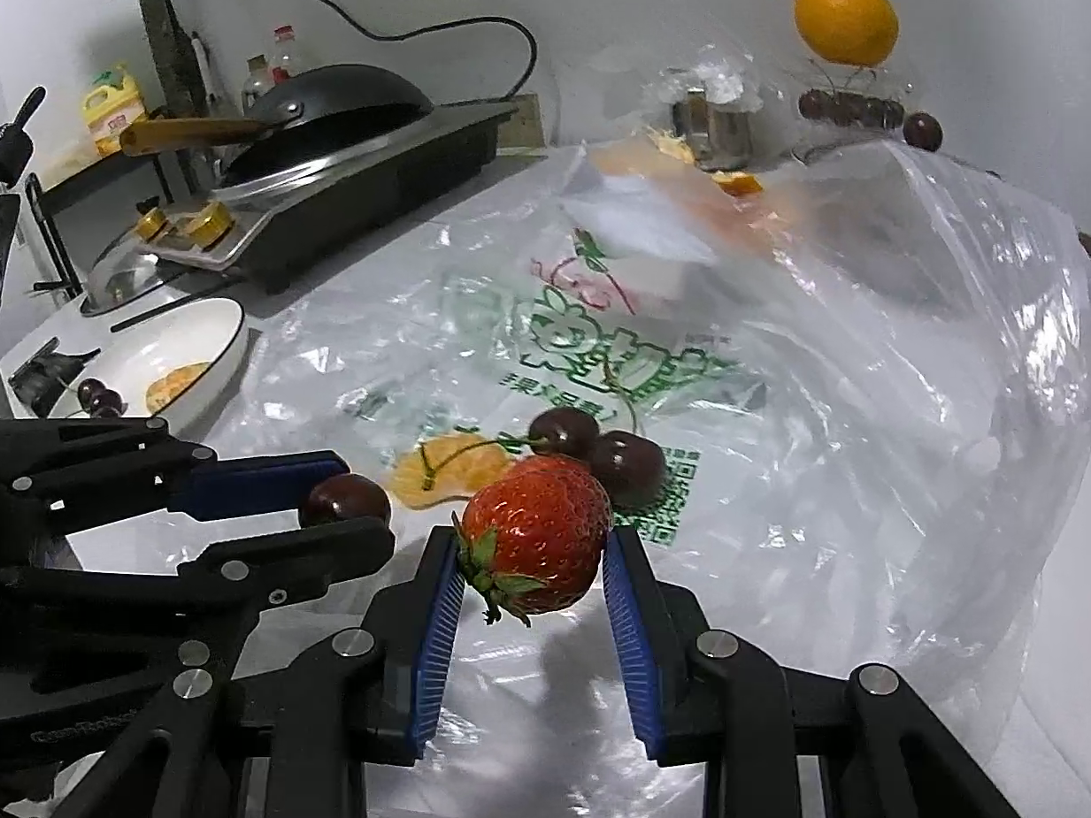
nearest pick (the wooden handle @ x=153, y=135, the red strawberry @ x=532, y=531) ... The red strawberry.
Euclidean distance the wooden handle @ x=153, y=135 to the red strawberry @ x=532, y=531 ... 46.2 cm.
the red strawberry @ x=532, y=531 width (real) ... 3.5 cm.
